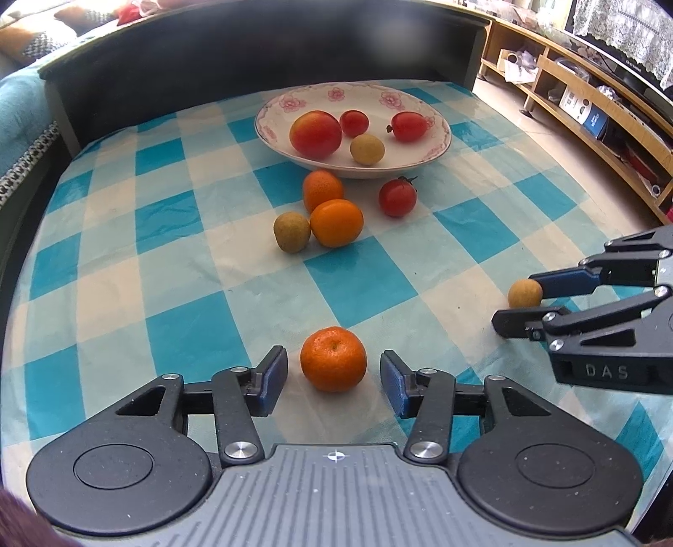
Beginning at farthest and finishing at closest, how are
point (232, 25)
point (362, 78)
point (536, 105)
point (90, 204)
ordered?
1. point (536, 105)
2. point (362, 78)
3. point (232, 25)
4. point (90, 204)

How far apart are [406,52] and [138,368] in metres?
0.490

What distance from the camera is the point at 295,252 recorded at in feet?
0.690

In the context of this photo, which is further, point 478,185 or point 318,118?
point 478,185

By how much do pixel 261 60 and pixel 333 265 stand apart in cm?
30.7

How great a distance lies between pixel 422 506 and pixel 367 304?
0.491ft

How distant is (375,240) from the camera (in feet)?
0.726

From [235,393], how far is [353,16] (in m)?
0.433

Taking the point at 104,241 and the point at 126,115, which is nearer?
the point at 104,241

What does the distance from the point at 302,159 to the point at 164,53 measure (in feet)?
0.861

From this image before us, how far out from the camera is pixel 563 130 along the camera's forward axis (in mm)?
1022

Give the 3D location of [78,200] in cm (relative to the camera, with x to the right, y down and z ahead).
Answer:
(-26.1, -8.6, 23.0)

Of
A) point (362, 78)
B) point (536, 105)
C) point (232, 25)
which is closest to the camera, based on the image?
point (232, 25)

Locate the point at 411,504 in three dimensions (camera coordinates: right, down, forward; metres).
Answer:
(0.014, 0.040, 0.045)

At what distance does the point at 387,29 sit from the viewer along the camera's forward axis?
1.052 ft

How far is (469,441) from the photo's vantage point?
142 mm

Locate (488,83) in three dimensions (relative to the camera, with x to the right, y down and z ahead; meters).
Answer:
(0.797, -1.055, 1.257)

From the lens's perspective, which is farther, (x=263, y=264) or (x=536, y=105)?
(x=536, y=105)

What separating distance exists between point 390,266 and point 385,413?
0.097 m

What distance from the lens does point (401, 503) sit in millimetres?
46

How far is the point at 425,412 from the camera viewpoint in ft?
0.252

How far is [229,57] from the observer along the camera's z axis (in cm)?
29.8

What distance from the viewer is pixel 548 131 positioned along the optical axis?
99.6 cm
